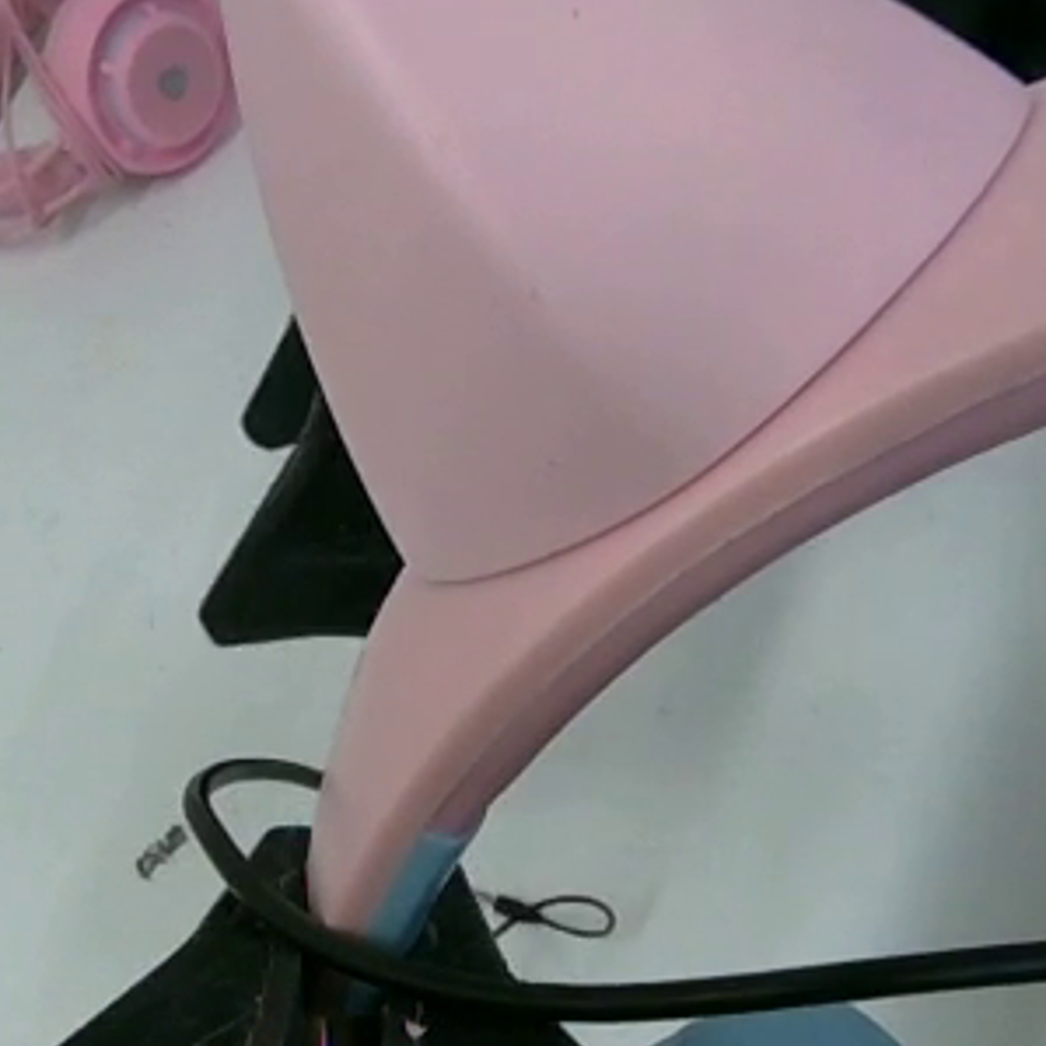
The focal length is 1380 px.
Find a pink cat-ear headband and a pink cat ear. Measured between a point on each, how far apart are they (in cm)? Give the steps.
Pink cat-ear headband: at (676, 250), depth ≈ 8.3 cm
Pink cat ear: at (606, 162), depth ≈ 8.3 cm
Gap across the image ≈ 0.7 cm
Depth gap = 8.3 - 8.3 = 0.0 cm
Straight-line distance = √(gap across the image² + depth gap²) = √(0.7² + 0.0²) = 0.7 cm
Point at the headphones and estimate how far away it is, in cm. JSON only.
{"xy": [92, 5], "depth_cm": 68.8}
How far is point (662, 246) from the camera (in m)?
0.083
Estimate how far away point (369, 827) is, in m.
0.107
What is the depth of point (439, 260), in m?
0.089
